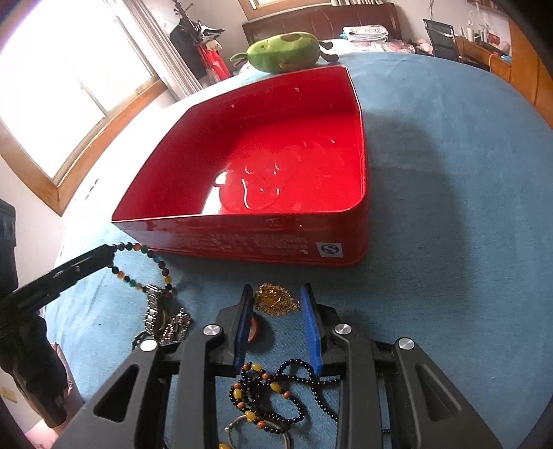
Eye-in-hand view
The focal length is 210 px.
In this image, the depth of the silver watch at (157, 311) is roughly 6.8 inches.
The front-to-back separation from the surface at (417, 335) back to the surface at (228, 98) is 6.2 inches.
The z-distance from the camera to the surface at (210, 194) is 9.5 inches.
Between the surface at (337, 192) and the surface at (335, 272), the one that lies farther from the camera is the surface at (337, 192).
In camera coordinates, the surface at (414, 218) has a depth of 5.7 inches.
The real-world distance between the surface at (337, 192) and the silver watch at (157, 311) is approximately 8.0 inches.
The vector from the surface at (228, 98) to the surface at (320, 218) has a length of 10.7 inches.
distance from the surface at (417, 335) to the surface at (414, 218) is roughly 3.6 inches
